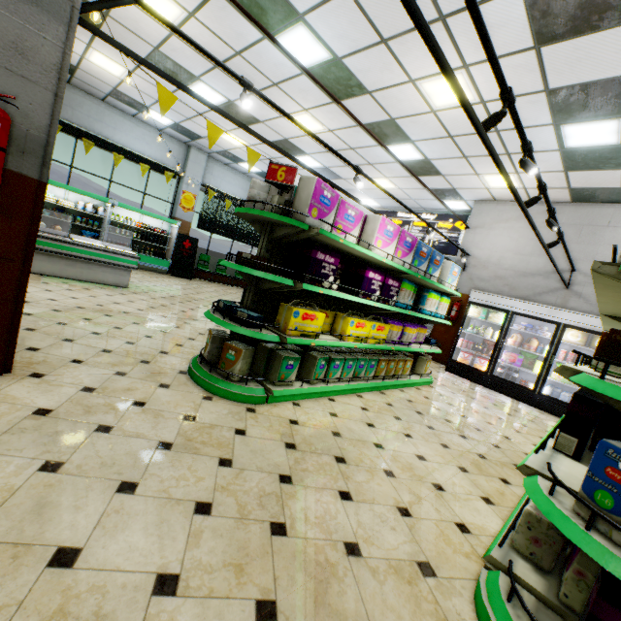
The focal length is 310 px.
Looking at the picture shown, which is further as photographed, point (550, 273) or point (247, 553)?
point (550, 273)

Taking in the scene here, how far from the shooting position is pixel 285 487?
2127 mm

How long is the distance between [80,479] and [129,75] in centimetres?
530

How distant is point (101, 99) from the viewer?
9875 millimetres

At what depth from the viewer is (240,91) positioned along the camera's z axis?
7031 mm

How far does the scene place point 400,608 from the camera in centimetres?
151

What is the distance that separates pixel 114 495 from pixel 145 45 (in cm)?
821

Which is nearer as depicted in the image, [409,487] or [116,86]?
[409,487]

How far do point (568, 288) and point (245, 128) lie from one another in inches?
325

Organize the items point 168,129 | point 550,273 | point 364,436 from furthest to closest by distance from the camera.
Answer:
point 168,129, point 550,273, point 364,436

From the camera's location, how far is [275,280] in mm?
3096

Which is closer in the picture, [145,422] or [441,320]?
[145,422]

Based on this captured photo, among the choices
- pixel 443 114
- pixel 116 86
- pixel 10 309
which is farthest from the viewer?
pixel 116 86

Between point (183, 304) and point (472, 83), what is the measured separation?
692cm

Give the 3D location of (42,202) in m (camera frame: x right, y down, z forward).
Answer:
(-2.06, -0.83, 2.39)

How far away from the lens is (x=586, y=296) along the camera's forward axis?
7.34 meters

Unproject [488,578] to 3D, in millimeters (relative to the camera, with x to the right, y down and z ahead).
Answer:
(977, 1472, 1703)

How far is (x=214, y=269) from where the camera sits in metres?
14.4

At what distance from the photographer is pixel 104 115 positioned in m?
10.1

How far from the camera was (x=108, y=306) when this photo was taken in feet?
17.4

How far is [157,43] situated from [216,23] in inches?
72.5

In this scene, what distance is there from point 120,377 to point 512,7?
5850 millimetres

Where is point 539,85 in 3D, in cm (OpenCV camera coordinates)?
(334, -327, 452)
